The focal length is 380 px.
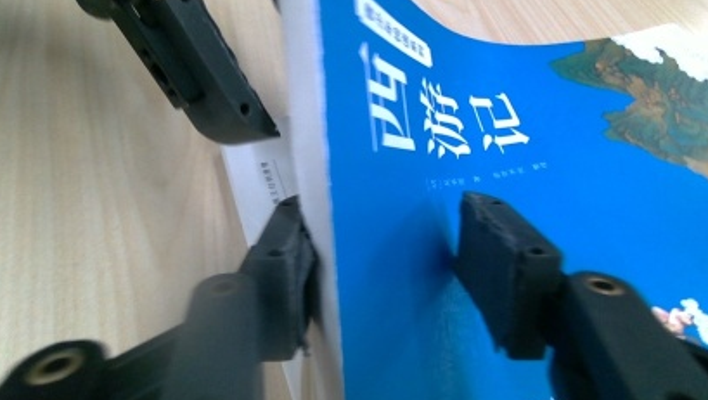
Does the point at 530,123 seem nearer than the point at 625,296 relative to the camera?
No

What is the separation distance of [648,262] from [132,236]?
21.8 centimetres

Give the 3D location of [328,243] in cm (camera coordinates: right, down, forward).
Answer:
(-0.6, 0.9, 8.2)

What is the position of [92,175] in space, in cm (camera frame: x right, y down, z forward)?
(-10.1, -0.9, 14.5)

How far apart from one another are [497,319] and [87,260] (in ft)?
0.433

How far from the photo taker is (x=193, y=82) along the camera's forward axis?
9.0 cm

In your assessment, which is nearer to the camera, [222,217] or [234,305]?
[234,305]

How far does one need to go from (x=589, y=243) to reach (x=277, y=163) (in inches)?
5.69

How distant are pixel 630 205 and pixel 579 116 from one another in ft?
0.186

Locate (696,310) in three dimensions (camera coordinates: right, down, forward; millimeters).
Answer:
(147, 48, 161)

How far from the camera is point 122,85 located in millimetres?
168

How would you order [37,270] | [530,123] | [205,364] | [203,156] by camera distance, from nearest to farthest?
[205,364] → [37,270] → [203,156] → [530,123]

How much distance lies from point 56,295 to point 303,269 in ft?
0.324

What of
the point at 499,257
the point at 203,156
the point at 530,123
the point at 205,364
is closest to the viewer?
the point at 205,364

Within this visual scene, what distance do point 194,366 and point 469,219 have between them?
0.070 meters

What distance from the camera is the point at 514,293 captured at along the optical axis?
0.074 meters

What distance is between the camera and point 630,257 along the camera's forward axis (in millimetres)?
170

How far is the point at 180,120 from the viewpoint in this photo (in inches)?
6.49

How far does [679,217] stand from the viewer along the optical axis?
0.185 metres

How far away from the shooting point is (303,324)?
0.252 ft

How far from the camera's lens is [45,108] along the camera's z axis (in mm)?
155

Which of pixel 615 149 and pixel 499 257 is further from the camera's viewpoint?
pixel 615 149

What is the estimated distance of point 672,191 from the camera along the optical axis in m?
0.193
